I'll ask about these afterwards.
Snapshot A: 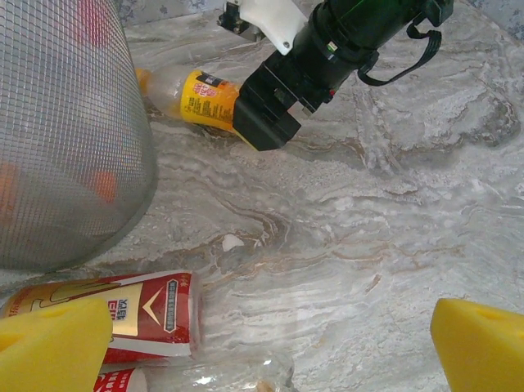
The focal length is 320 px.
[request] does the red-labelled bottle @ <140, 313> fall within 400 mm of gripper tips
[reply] Yes
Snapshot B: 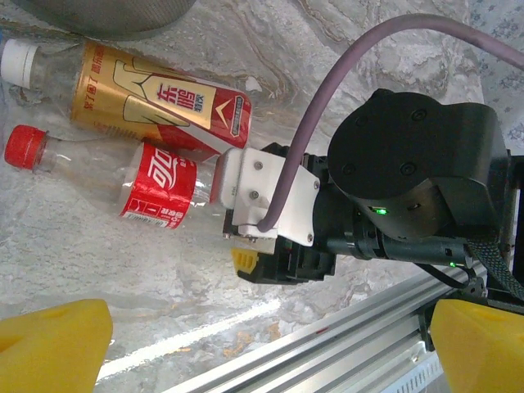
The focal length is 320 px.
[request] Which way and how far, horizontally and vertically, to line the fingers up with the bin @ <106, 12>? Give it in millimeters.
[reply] Left 130 mm, then up 95 mm
